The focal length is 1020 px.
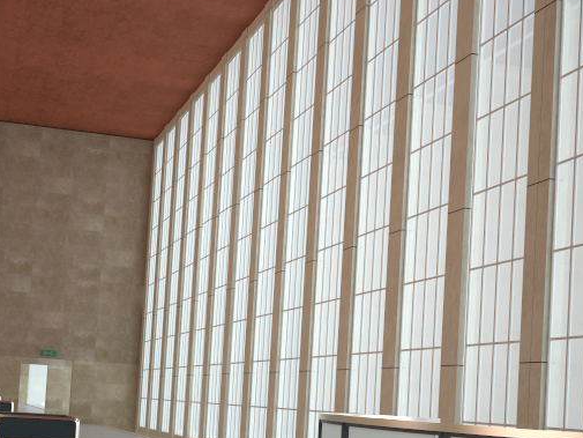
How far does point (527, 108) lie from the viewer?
21476 mm

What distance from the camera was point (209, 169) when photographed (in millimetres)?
48262

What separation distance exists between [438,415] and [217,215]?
23.7 metres

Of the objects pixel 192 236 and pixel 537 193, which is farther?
pixel 192 236

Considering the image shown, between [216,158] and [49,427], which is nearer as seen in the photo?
[49,427]

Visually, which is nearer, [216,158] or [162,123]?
[216,158]

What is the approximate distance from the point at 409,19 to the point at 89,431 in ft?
92.1

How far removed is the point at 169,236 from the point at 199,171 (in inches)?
249

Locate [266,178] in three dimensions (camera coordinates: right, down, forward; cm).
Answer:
(-97, -150, 3905)

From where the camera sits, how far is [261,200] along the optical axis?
128ft

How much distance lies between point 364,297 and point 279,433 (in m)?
7.98

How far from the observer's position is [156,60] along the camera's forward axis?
48.3 metres

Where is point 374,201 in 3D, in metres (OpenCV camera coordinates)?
(2.28, -0.45, 28.59)

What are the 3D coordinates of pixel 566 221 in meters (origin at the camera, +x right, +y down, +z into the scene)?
(5.13, 0.07, 19.56)

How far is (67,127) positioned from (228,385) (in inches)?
1004

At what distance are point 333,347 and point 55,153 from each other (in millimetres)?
35046

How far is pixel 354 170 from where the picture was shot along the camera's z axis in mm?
29883

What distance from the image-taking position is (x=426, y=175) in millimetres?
25611

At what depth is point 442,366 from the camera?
76.1 ft

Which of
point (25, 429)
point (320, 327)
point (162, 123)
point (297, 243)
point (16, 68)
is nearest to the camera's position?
point (25, 429)

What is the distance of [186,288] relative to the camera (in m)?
50.4

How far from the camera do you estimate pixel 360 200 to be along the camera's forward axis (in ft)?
97.0

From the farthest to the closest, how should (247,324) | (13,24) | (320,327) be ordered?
(13,24) → (247,324) → (320,327)
